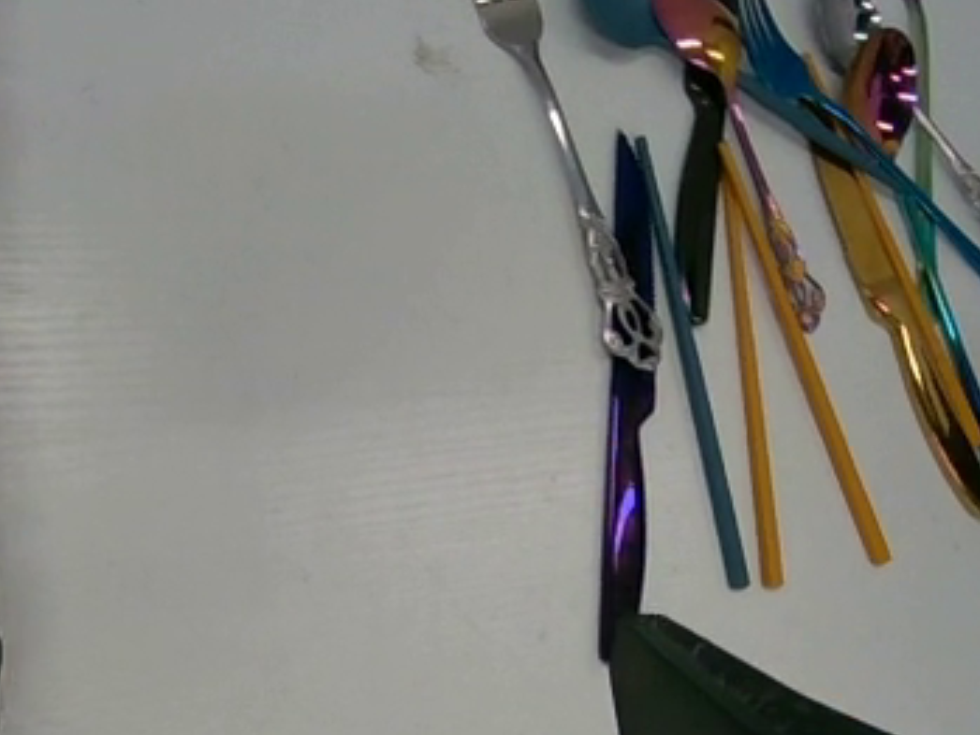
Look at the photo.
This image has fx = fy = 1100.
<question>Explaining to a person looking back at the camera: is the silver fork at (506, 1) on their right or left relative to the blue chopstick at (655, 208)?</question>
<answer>Right.</answer>
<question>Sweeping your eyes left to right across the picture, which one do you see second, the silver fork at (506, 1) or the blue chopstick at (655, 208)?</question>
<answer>The blue chopstick.</answer>
